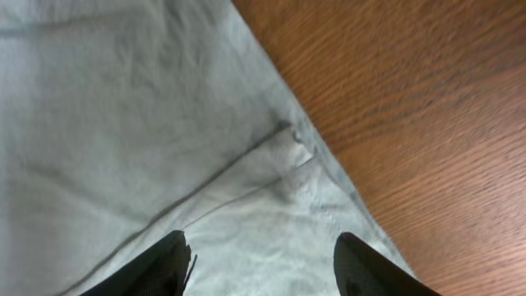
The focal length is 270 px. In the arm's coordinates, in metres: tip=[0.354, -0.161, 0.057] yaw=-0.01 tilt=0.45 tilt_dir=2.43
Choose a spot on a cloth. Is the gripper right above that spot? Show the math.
Cloth: pixel (145, 94)
Where the gripper would land: (300, 191)
Error right in the picture ≈ -0.113 m
Error up in the picture ≈ 0.058 m
Picture right, in the arm's axes = (cos(yaw), sin(yaw)) = (cos(-0.01), sin(-0.01)) = (1.000, -0.010)
Picture up, in the arm's axes = (-sin(yaw), cos(yaw)) = (0.010, 1.000)
Move = error right · picture right + error up · picture up = -0.113 · (1.000, -0.010) + 0.058 · (0.010, 1.000) = (-0.112, 0.059) m
Goal = tip + move = (0.354, -0.161) + (-0.112, 0.059) = (0.242, -0.102) m
Length of the move = √((-0.112)² + 0.059²) = 0.127 m
Lined up (within 0.02 m)? 0.127 ≥ 0.02, so no
